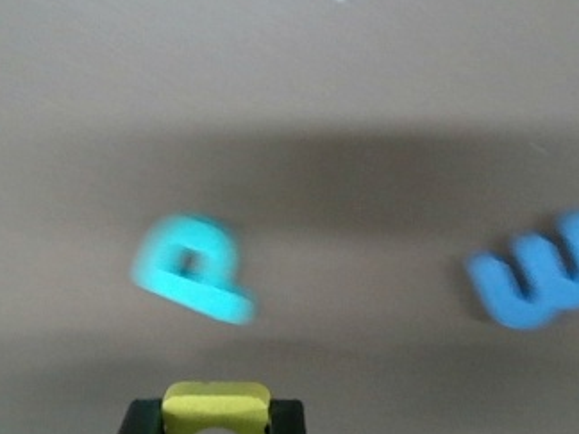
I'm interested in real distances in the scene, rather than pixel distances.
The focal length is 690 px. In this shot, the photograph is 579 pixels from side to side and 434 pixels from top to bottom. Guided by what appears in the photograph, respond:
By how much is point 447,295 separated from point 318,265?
3.8cm

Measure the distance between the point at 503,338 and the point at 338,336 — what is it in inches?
1.90

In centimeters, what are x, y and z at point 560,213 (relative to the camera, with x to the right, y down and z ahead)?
(7.6, -0.1, 19.8)

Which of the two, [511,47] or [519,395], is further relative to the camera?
[519,395]

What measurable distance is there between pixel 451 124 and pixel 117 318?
0.369ft

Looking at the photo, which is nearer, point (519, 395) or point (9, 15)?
point (9, 15)

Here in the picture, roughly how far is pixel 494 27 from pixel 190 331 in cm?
12.2

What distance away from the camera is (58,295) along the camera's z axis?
0.206 m

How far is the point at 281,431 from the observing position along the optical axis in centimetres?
14.6

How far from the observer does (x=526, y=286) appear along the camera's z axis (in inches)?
8.01

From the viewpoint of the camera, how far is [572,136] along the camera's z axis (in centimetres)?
19.2

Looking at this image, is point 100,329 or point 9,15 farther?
point 100,329

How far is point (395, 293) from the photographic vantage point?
0.671ft

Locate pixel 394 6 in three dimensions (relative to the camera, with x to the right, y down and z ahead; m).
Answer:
(0.028, -0.056, 0.183)

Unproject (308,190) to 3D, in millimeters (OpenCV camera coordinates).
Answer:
(5, -8, 197)

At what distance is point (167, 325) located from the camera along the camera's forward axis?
208mm

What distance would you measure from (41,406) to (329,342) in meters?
0.092

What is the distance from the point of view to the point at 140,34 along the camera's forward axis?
18.5cm

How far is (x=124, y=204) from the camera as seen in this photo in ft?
0.650

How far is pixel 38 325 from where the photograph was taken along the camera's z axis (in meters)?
0.208

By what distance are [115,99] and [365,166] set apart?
0.238ft
